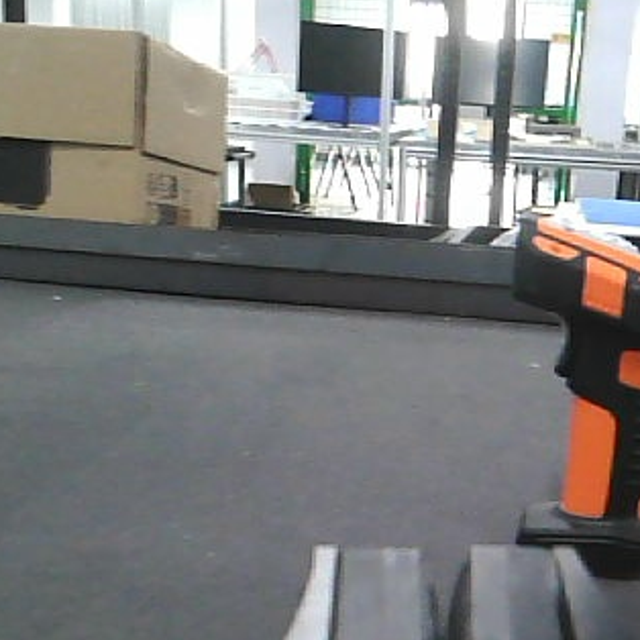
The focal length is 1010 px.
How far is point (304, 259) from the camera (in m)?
1.079
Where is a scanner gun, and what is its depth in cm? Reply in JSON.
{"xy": [608, 384], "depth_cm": 48.0}
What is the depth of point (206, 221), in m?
1.438
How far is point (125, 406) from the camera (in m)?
0.761
